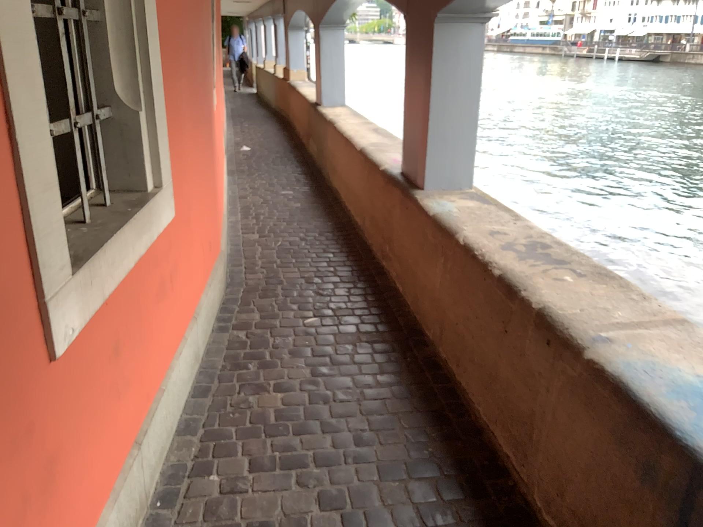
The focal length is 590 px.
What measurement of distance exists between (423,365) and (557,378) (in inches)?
38.2

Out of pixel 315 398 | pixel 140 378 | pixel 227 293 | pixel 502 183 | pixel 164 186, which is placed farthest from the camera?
pixel 227 293

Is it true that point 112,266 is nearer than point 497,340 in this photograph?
Yes

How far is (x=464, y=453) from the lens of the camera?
81.3 inches

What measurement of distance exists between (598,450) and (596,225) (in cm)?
125

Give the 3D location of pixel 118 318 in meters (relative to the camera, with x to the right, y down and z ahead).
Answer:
(-0.61, 0.15, 1.59)

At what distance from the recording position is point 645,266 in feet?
6.79

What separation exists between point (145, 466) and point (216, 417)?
1.48ft

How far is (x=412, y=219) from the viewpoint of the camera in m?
3.07

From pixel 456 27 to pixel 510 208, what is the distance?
36.0 inches

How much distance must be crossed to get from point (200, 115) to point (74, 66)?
1.02 meters

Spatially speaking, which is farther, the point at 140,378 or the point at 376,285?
the point at 376,285

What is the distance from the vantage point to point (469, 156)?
3.08 m

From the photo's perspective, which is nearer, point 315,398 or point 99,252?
point 99,252

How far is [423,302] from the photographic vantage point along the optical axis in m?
2.95

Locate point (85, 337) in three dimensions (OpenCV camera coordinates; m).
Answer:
(-0.61, 0.17, 1.37)

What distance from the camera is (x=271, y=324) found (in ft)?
9.59

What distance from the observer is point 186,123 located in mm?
2311

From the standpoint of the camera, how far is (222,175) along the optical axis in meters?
3.41

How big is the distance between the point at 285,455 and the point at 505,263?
3.35 feet

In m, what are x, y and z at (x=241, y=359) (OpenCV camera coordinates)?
(-0.46, 0.42, 2.61)

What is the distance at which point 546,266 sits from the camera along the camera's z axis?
6.81 feet

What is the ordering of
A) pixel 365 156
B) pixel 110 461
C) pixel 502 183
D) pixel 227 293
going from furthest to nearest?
1. pixel 365 156
2. pixel 227 293
3. pixel 502 183
4. pixel 110 461
